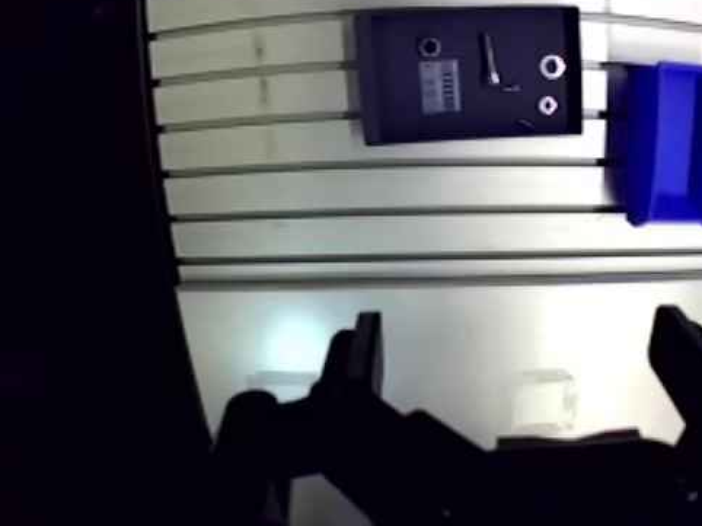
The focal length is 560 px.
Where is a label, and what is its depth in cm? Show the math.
Position in the image: (439, 70)
Edge pixels: (421, 88), (459, 85)
Apparent span = sqrt((459 - 421)^2 + (88 - 85)^2) = 38 px
Physical span: about 3.6 cm
Distance = focal length * physical span / apparent span = 560 * 3.6 / 38 = 53.1 cm
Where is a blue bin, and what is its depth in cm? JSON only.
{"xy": [688, 98], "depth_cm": 52.5}
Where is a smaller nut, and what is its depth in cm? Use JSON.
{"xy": [548, 104], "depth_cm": 52.3}
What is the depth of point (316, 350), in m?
0.621
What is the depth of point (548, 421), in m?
0.656
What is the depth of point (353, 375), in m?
0.130
